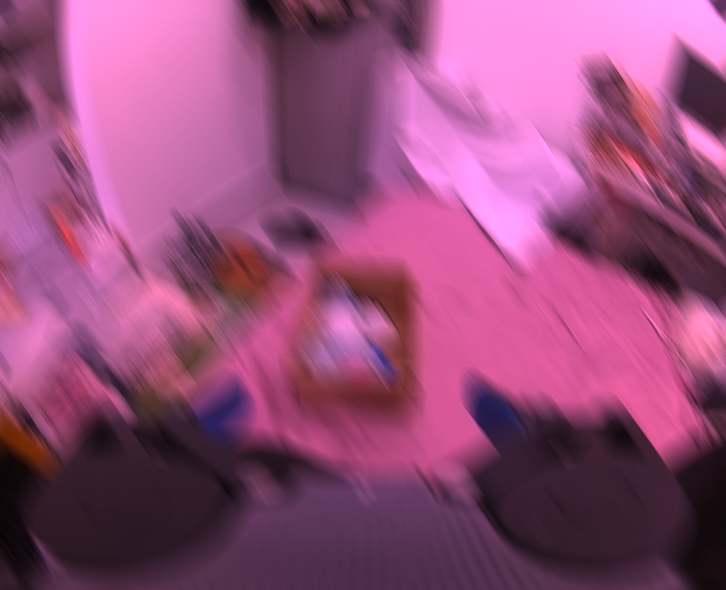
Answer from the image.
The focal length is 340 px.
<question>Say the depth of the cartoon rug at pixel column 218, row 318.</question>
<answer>1149mm</answer>
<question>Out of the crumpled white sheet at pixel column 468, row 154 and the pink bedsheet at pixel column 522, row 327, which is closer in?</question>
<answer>The pink bedsheet</answer>
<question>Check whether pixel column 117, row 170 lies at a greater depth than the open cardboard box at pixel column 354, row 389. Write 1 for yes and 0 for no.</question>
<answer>1</answer>
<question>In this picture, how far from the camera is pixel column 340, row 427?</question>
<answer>442mm</answer>
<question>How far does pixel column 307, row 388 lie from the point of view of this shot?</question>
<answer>418mm</answer>
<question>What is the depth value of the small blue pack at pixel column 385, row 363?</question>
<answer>483mm</answer>
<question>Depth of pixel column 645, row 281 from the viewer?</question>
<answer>931mm</answer>
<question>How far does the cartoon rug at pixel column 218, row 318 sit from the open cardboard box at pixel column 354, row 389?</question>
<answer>901mm</answer>
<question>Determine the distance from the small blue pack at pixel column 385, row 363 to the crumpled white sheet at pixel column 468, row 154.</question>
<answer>768mm</answer>
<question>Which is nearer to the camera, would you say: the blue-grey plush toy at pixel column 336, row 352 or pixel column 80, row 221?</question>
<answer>The blue-grey plush toy at pixel column 336, row 352</answer>
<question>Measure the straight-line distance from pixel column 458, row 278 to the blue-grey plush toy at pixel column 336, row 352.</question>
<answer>340mm</answer>
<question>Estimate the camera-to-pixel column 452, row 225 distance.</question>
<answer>796mm</answer>
